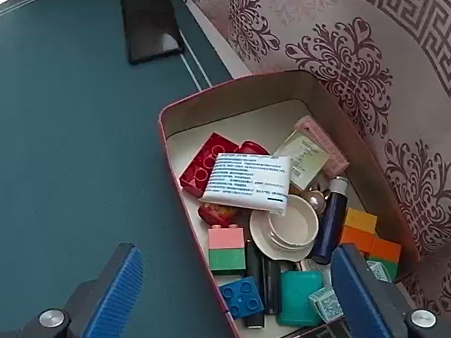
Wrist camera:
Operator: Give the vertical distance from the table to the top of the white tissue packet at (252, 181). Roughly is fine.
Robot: It reaches 7 centimetres.
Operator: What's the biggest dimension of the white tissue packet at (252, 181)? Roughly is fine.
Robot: Somewhere around 7 centimetres.
